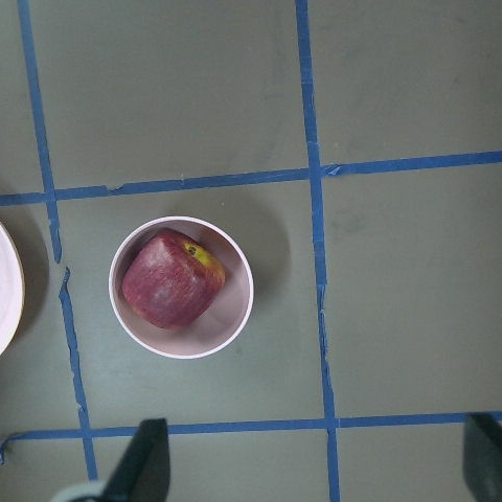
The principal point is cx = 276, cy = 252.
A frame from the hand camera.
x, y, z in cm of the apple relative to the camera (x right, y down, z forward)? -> (-8.0, 2.1, 37.9)
